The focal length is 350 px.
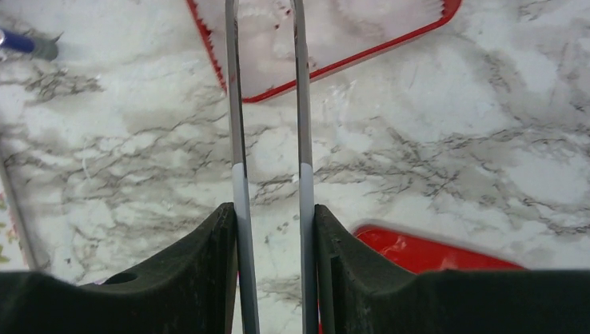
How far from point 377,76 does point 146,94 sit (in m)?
0.20

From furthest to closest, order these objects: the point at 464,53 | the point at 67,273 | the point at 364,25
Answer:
the point at 67,273
the point at 464,53
the point at 364,25

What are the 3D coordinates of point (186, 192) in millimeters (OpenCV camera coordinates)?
(-100, 24, 320)

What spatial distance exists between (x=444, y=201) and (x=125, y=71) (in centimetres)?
31.1

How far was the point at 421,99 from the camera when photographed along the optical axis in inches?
12.15

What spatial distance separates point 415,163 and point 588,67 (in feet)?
0.56

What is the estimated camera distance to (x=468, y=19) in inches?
11.72

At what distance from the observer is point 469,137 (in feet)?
1.03

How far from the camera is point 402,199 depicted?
1.061ft

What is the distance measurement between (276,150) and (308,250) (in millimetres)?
187

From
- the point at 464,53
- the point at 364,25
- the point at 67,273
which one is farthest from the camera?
the point at 67,273

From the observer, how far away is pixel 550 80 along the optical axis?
0.31 metres

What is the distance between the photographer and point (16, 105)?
0.997 feet

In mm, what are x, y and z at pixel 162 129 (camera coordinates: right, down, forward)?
(-119, -33, 310)

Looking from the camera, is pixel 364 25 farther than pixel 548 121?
No

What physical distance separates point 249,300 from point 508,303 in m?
0.11

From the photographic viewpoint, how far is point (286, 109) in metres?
0.31

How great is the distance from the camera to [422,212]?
1.069ft

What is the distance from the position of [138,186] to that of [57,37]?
0.15 metres

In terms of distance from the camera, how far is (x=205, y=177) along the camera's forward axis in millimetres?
317

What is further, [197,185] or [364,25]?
[197,185]

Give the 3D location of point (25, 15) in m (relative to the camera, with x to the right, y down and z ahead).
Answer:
(-0.232, -0.131, 0.291)
